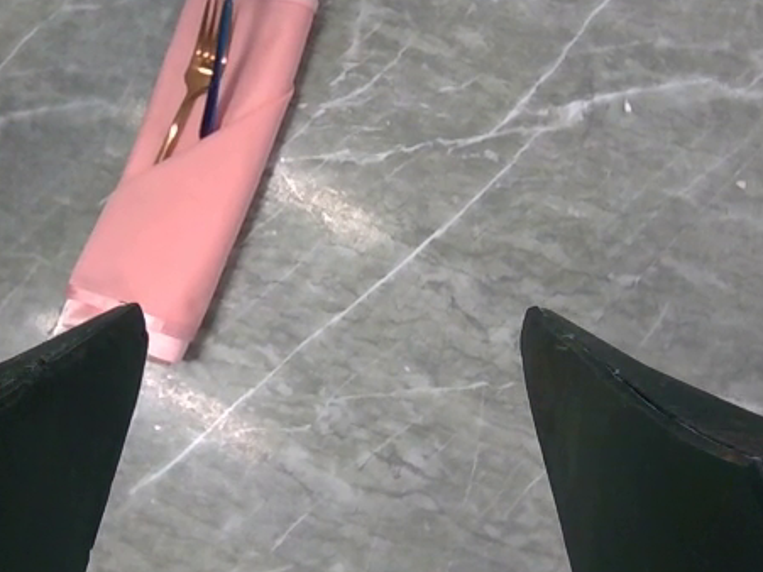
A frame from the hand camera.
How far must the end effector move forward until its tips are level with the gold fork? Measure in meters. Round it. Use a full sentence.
The axial distance from the jaws to the gold fork is 0.28 m.
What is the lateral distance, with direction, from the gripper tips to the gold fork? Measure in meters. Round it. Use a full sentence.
I need to move sideways to line up with the gold fork, and the move is 0.09 m left.
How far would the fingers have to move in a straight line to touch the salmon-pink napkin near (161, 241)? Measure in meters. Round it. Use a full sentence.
The salmon-pink napkin lies roughly 0.27 m from the fingertips.
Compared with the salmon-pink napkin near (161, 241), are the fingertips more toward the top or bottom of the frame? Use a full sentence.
The fingertips are closer to the bottom edge than the salmon-pink napkin near (161, 241).
